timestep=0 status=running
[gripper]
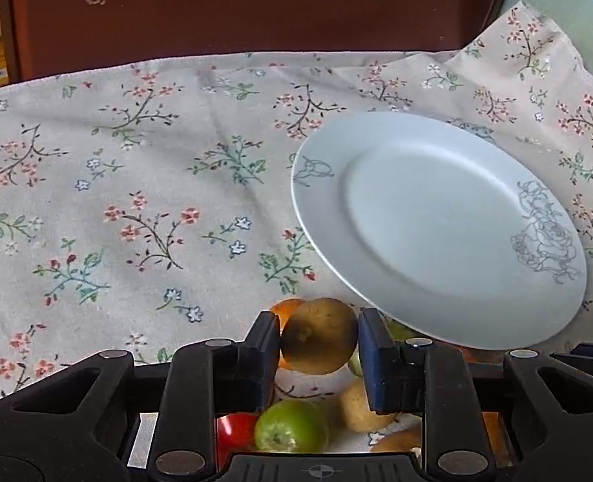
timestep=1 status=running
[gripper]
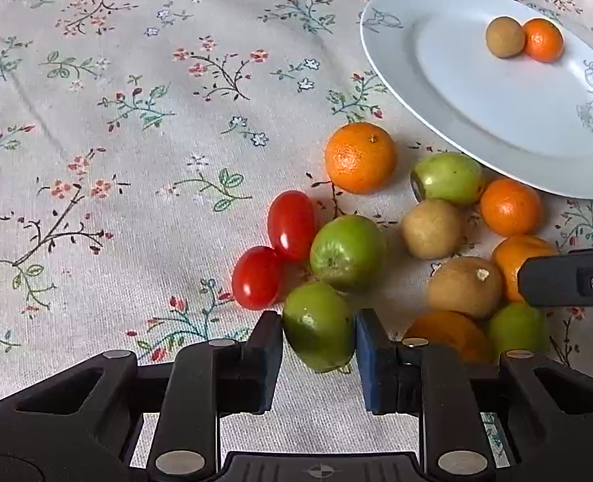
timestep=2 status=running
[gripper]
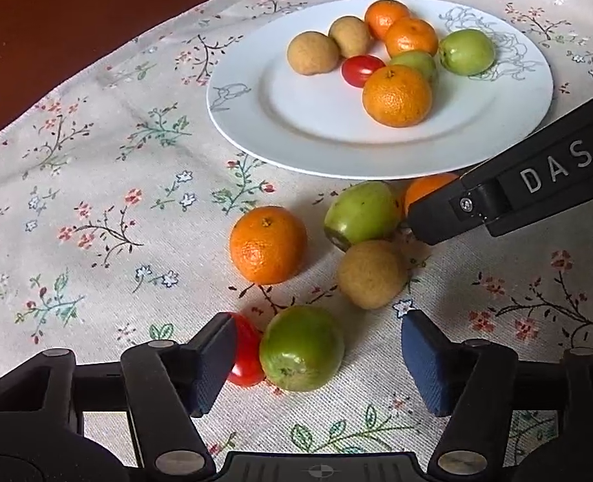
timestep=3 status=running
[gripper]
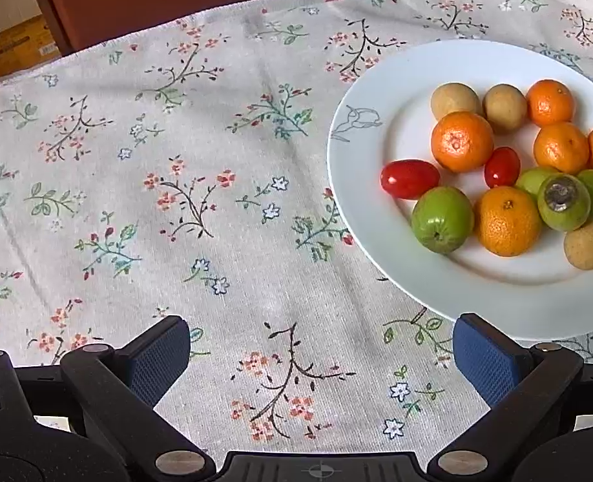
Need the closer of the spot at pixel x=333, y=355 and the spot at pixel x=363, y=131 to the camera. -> spot at pixel x=333, y=355
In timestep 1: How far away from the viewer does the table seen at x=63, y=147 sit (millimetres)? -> 216
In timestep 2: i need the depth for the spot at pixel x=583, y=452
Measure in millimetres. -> 56
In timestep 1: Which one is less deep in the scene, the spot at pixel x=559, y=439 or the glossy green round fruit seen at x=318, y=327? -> spot at pixel x=559, y=439
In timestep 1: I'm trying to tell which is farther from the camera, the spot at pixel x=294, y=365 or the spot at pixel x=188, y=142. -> spot at pixel x=188, y=142
